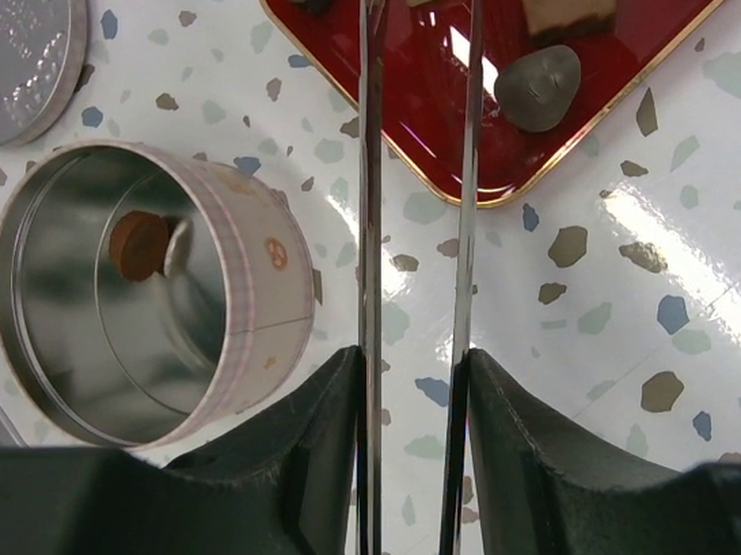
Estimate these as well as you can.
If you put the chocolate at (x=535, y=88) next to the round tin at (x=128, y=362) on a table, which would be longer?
The round tin.
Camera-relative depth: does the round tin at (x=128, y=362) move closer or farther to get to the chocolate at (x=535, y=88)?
Closer.
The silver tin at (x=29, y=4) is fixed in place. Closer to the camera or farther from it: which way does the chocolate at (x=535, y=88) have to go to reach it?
Farther.
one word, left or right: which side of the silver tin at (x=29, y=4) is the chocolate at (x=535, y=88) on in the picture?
Right.
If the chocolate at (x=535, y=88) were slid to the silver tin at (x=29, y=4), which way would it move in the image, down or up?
Up.
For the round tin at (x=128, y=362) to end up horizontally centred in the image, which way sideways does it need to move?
Right.
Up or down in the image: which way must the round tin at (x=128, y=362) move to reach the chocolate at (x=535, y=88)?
Up.
